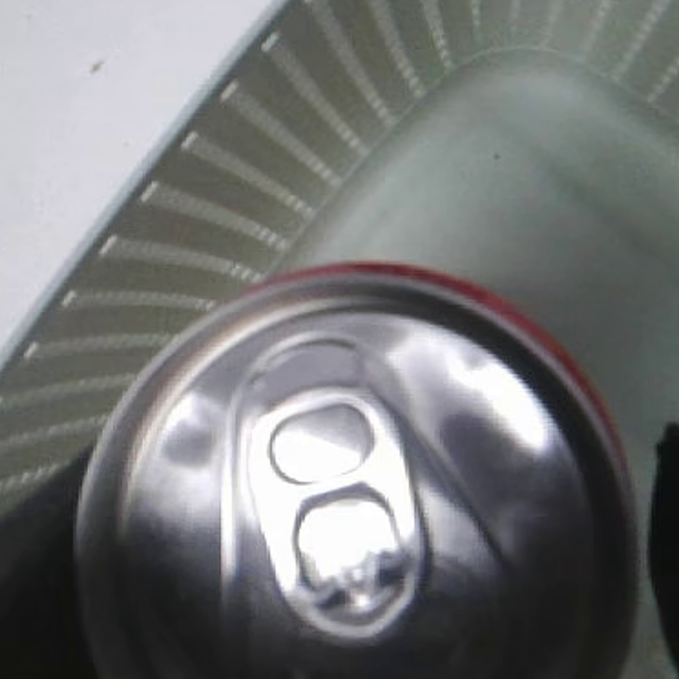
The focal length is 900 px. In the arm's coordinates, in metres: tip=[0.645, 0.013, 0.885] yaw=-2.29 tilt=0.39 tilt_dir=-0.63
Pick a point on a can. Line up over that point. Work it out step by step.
Can: pixel (358, 501)
Going straight down, the gripper lands at: (402, 489)
Gap right in the picture ≈ -0.005 m
Gap up in the picture ≈ 0.007 m
Picture right, in the arm's axes = (cos(yaw), sin(yaw)) = (cos(-2.29), sin(-2.29)) = (-0.659, -0.752)
Picture up, in the arm's axes = (-sin(yaw), cos(yaw)) = (0.752, -0.659)
Move = gap right · picture right + gap up · picture up = -0.005 · (-0.659, -0.752) + 0.007 · (0.752, -0.659) = (0.009, -0.001) m
Goal = tip + move = (0.645, 0.013) + (0.009, -0.001) = (0.654, 0.012) m
Length of the move = √(0.009² + (-0.001)²) = 0.009 m
Lined up before the move (within 0.02 m)? 0.009 < 0.02, so yes
